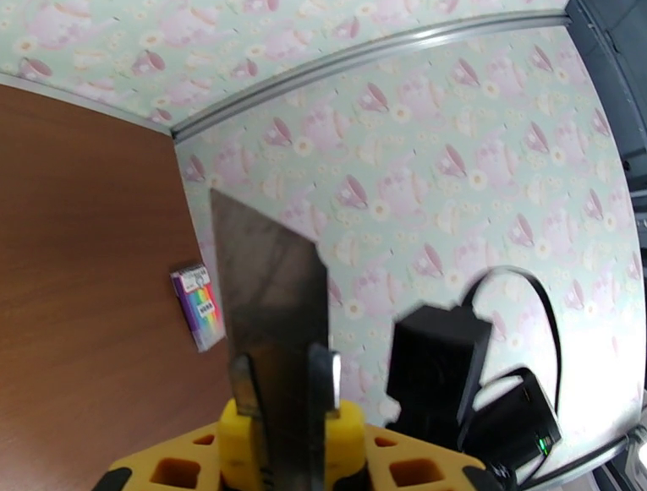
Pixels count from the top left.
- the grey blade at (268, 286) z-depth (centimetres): 6.2
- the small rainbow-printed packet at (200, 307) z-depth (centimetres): 56.2
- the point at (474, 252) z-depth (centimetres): 62.0
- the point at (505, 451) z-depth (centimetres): 18.0
